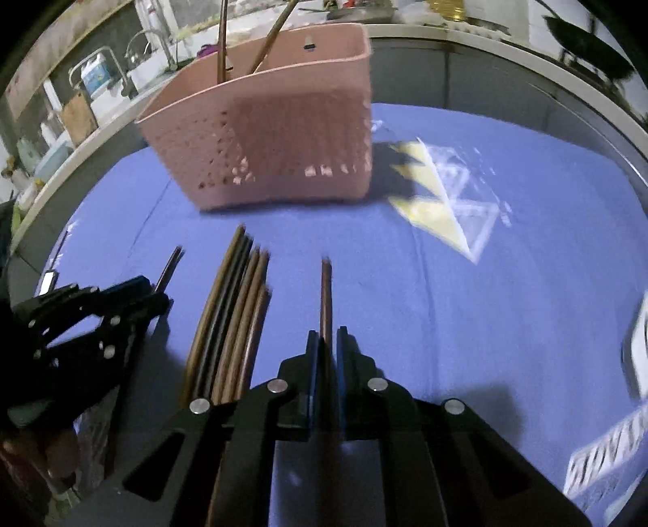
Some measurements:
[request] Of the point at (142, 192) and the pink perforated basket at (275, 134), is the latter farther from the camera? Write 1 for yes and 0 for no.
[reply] 0
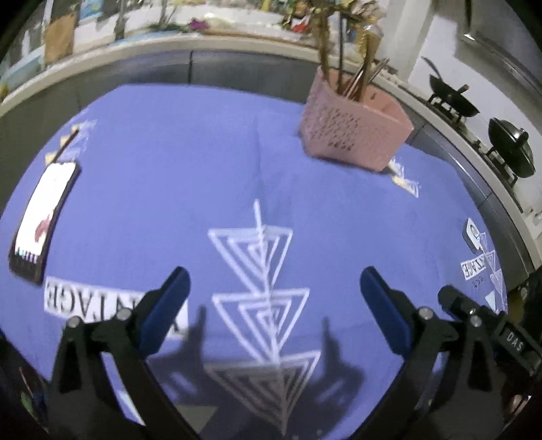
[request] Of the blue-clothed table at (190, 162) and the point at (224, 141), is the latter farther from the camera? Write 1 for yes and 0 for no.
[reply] 1
